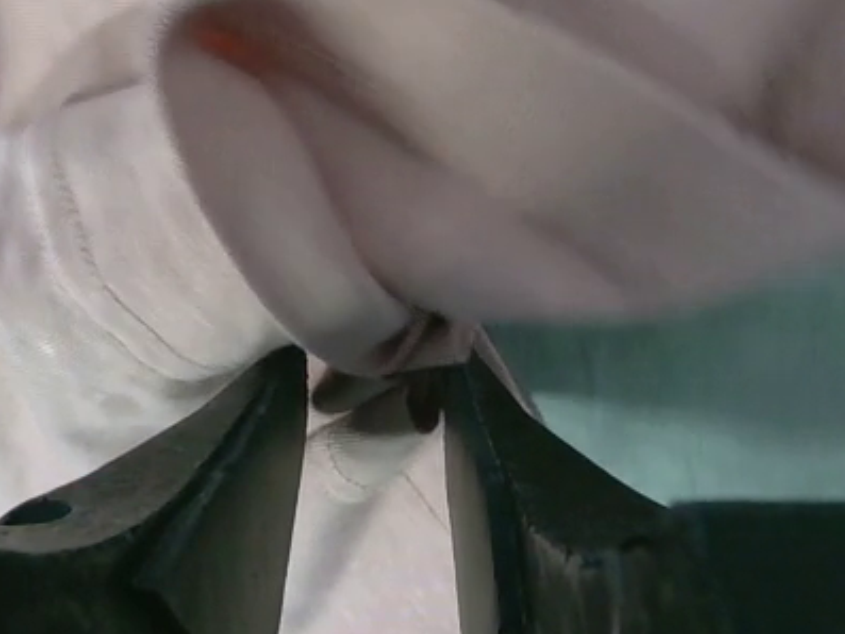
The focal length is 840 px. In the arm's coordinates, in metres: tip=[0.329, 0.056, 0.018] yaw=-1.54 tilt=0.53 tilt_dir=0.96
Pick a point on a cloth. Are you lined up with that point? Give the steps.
Cloth: pixel (133, 73)
Where the gripper would land: (372, 363)
Offset right in the image ≈ -0.048 m
Offset up in the image ≈ 0.045 m
Image right, in the arm's axes = (cos(yaw), sin(yaw)) = (cos(-1.54), sin(-1.54)) = (0.031, -1.000)
Image up, in the arm's axes = (-sin(yaw), cos(yaw)) = (1.000, 0.031)
Move = offset right · image right + offset up · image up = -0.048 · (0.031, -1.000) + 0.045 · (1.000, 0.031) = (0.044, 0.049) m
Goal = tip + move = (0.329, 0.056) + (0.044, 0.049) = (0.373, 0.105) m
Length of the move = √(0.044² + 0.049²) = 0.066 m
Lined up (within 0.02 m)? 0.066 ≥ 0.02, so no
